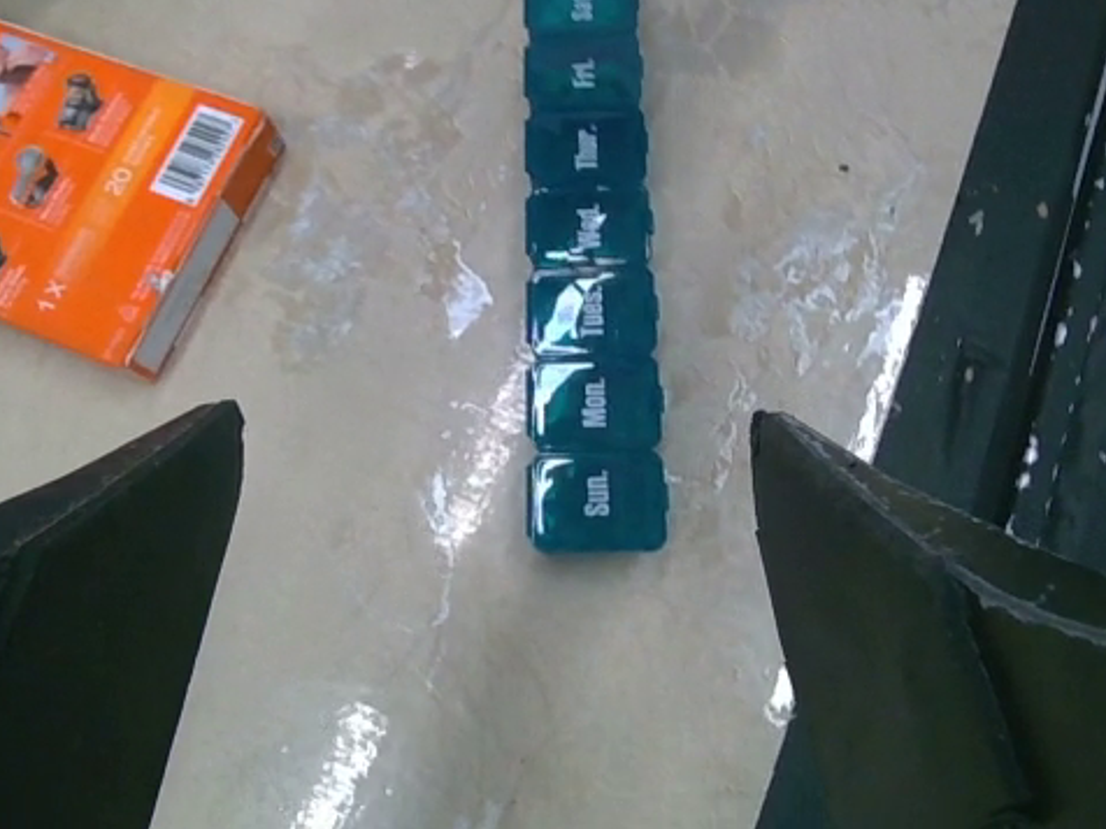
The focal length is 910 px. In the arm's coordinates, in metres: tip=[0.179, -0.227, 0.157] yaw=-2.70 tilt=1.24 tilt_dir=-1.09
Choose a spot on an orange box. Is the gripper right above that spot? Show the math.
Orange box: pixel (66, 191)
Going straight down, the gripper lands at: (552, 526)
Gap right in the image ≈ -0.163 m
Gap up in the image ≈ 0.109 m
Image right, in the arm's axes = (cos(yaw), sin(yaw)) = (cos(-2.70), sin(-2.70)) = (-0.904, -0.427)
Image up, in the arm's axes = (-sin(yaw), cos(yaw)) = (0.427, -0.904)
Move = gap right × image right + gap up × image up = -0.163 × (-0.904, -0.427) + 0.109 × (0.427, -0.904) = (0.194, -0.029) m
Target = tip + move = (0.179, -0.227) + (0.194, -0.029) = (0.373, -0.256) m
Length of the move = √(0.194² + (-0.029)²) = 0.196 m
Lined up (within 0.02 m)? 0.196 ≥ 0.02, so no
